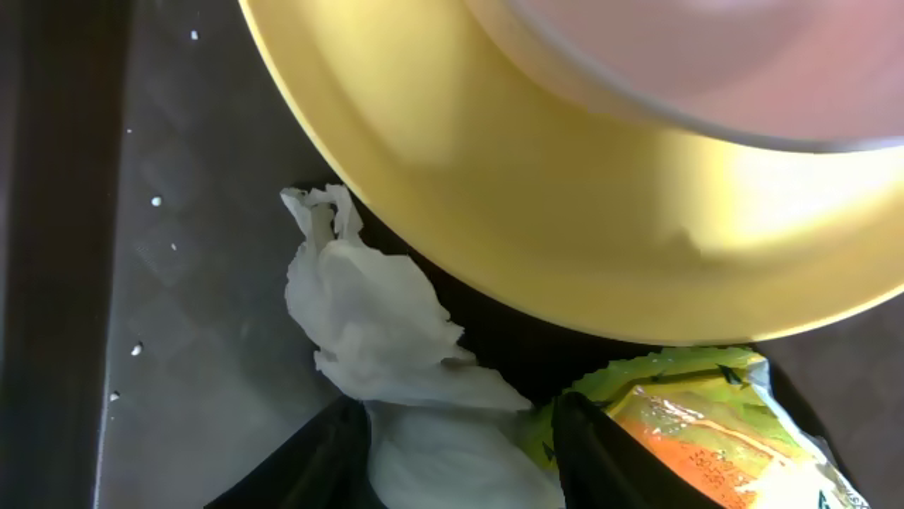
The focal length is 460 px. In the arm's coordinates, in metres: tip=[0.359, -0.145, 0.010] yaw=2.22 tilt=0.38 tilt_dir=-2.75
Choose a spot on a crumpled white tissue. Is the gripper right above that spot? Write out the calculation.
Crumpled white tissue: at (376, 318)
Spot straight below the gripper: (450, 418)
Offset right in the image ≈ -0.014 m
Offset up in the image ≈ 0.022 m
Image right, in the arm's axes = (cos(yaw), sin(yaw)) = (cos(2.22), sin(2.22)) = (-0.605, 0.797)
Image up, in the arm's axes = (-sin(yaw), cos(yaw)) = (-0.797, -0.605)
Move = offset right × image right + offset up × image up = -0.014 × (-0.605, 0.797) + 0.022 × (-0.797, -0.605) = (-0.009, -0.024) m
New position = tip + move = (0.359, -0.145) + (-0.009, -0.024) = (0.350, -0.169) m
Length of the move = √((-0.009)² + (-0.024)²) = 0.026 m
Lined up (within 0.02 m)? 0.026 ≥ 0.02, so no
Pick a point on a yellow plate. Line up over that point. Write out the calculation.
Yellow plate: at (567, 184)
Spot straight below the gripper: (450, 418)
Offset right in the image ≈ 0.025 m
Offset up in the image ≈ 0.048 m
Image right, in the arm's axes = (cos(yaw), sin(yaw)) = (cos(2.22), sin(2.22)) = (-0.605, 0.797)
Image up, in the arm's axes = (-sin(yaw), cos(yaw)) = (-0.797, -0.605)
Move = offset right × image right + offset up × image up = 0.025 × (-0.605, 0.797) + 0.048 × (-0.797, -0.605) = (-0.053, -0.009) m
New position = tip + move = (0.359, -0.145) + (-0.053, -0.009) = (0.306, -0.154) m
Length of the move = √((-0.053)² + (-0.009)²) = 0.054 m
Lined up before moving (within 0.02 m)? 0.054 ≥ 0.02, so no
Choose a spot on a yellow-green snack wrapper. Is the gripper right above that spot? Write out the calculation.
Yellow-green snack wrapper: at (706, 423)
Spot straight below the gripper: (450, 418)
Offset right in the image ≈ 0.053 m
Offset up in the image ≈ 0.000 m
Image right, in the arm's axes = (cos(yaw), sin(yaw)) = (cos(2.22), sin(2.22)) = (-0.605, 0.797)
Image up, in the arm's axes = (-sin(yaw), cos(yaw)) = (-0.797, -0.605)
Move = offset right × image right + offset up × image up = 0.053 × (-0.605, 0.797) + 0.000 × (-0.797, -0.605) = (-0.032, 0.042) m
New position = tip + move = (0.359, -0.145) + (-0.032, 0.042) = (0.327, -0.103) m
Length of the move = √((-0.032)² + 0.042²) = 0.053 m
Lined up (within 0.02 m)? 0.053 ≥ 0.02, so no
